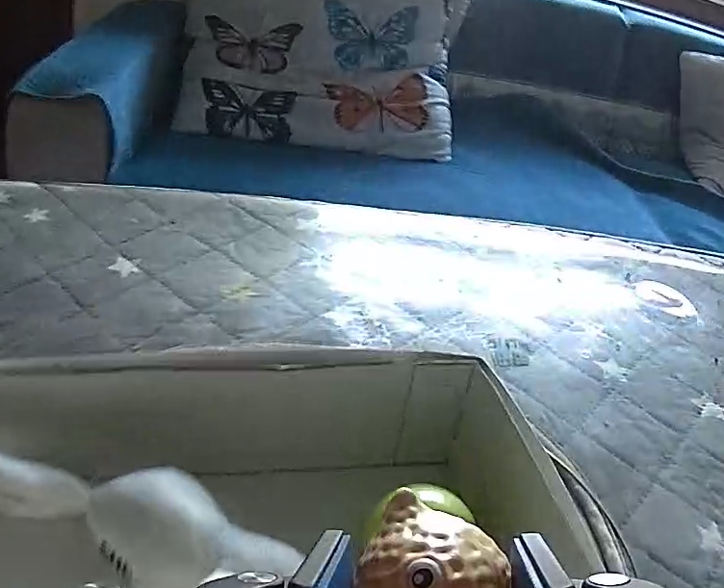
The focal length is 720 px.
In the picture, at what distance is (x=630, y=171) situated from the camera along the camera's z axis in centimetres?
161.6

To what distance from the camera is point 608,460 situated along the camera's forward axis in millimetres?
378

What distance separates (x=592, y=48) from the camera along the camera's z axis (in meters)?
1.742

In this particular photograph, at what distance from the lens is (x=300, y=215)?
1.846 feet

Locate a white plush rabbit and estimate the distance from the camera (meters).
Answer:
(159, 510), 0.256 meters

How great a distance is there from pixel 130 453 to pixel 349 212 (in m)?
0.312

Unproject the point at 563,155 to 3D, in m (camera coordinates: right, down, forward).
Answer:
(0.486, -0.347, 1.681)

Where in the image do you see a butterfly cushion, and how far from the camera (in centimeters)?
(323, 70), 150.6 centimeters

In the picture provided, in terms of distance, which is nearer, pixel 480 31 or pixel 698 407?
pixel 698 407

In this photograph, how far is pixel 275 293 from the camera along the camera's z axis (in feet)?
1.549

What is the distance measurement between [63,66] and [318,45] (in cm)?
55.8

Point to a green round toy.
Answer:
[425,495]

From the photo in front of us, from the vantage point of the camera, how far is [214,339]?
1.390 ft

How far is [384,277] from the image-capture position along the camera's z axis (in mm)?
503

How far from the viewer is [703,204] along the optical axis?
1557 mm

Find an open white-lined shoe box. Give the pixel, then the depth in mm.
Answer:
[197, 364], 303 mm

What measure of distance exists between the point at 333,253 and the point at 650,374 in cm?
24.1

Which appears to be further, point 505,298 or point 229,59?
point 229,59

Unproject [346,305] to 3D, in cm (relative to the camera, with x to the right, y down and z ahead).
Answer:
(-1.0, 0.7, 46.9)

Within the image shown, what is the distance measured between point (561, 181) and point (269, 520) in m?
1.356

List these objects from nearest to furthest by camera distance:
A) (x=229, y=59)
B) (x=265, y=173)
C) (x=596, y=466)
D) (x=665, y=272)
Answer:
(x=596, y=466)
(x=665, y=272)
(x=265, y=173)
(x=229, y=59)
